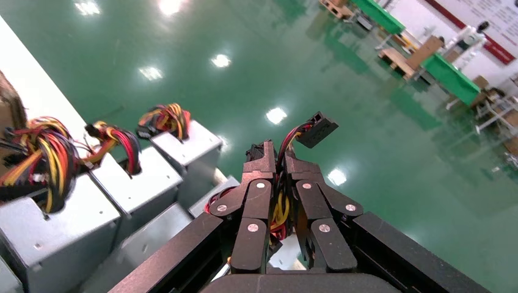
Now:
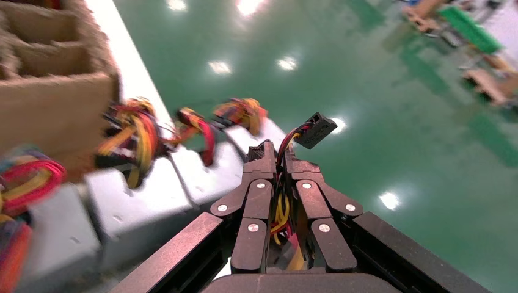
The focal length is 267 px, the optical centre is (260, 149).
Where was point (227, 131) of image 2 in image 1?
[153, 139]
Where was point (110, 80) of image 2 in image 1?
[5, 104]
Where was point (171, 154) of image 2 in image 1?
[93, 170]
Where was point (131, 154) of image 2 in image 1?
[40, 178]
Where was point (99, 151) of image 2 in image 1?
[2, 182]
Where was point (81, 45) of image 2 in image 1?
out of view
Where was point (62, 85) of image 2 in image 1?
out of view
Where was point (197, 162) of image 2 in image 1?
[123, 173]
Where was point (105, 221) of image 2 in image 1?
[20, 253]
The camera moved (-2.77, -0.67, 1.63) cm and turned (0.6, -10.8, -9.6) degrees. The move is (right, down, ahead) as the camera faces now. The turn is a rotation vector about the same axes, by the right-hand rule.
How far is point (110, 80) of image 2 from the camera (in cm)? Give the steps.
Same point in image 1: (5, 104)
Lens distortion: small
With the camera's turn undone = (5, 104) rotated by (-0.6, 10.8, 9.6) degrees = (96, 81)
Disparity in x = 96 - 110 = -14 px
Pixels from centre = 96 - 260 = -164 px
Depth = (focal length * move right - pixels from centre * move ahead) / disparity = (267 * (-2.77) - (-164) * 1.63) / (-14) = (-739.59 - (-267.32)) / (-14) = -472.27 / (-14) = 33.7 cm
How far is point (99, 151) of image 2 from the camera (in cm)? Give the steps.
Same point in image 1: (2, 182)
Lens distortion: small
With the camera's turn undone = (2, 182) rotated by (-0.6, 10.8, 9.6) degrees = (83, 146)
Disparity in x = 83 - 99 = -16 px
Pixels from centre = 83 - 260 = -177 px
Depth = (focal length * move right - pixels from centre * move ahead) / disparity = (267 * (-2.77) - (-177) * 1.63) / (-16) = (-739.59 - (-288.51)) / (-16) = -451.08 / (-16) = 28.2 cm
